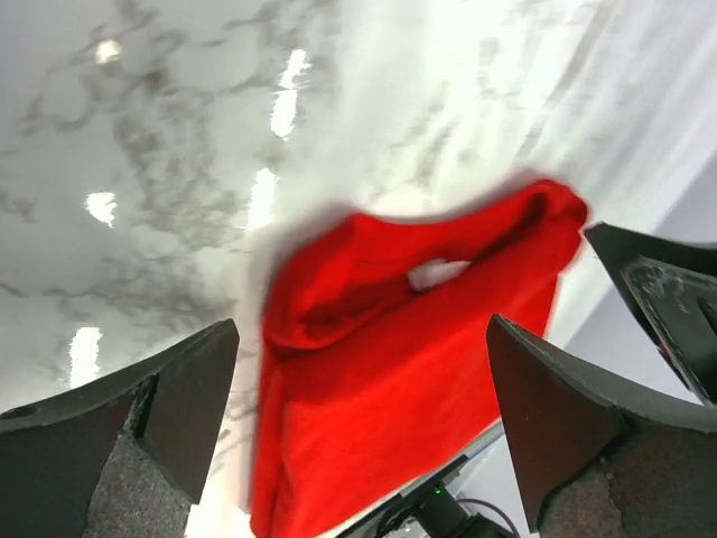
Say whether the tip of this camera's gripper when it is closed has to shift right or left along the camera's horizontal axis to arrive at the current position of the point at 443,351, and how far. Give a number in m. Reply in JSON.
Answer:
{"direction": "right", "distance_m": 0.038}

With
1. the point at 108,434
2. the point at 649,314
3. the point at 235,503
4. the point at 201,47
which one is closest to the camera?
the point at 108,434

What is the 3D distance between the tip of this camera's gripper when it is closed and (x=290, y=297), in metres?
0.025

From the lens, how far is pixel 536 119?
0.212m

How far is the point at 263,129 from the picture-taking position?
4.73 inches

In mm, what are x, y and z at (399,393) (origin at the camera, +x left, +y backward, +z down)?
(-17, -216, 60)

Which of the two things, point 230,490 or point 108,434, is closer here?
point 108,434

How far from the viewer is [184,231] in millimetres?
123

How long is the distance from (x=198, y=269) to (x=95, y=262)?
2.9cm

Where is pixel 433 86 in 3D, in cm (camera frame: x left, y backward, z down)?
(-2.4, -15.3, -6.4)

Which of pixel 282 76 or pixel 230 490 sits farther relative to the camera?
pixel 230 490

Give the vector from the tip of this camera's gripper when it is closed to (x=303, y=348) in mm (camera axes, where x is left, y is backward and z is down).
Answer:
(21, -14, 10)

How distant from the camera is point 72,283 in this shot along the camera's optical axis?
111 mm

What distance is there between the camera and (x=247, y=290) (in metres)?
0.154

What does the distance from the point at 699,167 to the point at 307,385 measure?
62.7 cm

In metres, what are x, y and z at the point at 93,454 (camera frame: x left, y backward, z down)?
(0.045, -0.071, 0.030)

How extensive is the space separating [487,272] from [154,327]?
15.9 centimetres

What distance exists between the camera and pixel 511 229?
246 mm

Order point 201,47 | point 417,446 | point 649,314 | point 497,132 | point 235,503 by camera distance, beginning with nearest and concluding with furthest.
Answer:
point 201,47 < point 497,132 < point 649,314 < point 235,503 < point 417,446

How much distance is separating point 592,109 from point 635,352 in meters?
0.598

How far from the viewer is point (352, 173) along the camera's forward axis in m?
0.153

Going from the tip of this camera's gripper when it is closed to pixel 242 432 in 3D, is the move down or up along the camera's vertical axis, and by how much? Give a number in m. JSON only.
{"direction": "down", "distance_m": 0.059}

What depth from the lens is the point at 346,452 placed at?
0.225 metres

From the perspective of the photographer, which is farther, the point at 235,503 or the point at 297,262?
the point at 235,503

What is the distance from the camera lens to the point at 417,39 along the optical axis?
0.136 m

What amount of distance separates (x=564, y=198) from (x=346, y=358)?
0.177 meters

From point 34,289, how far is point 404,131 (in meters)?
0.121
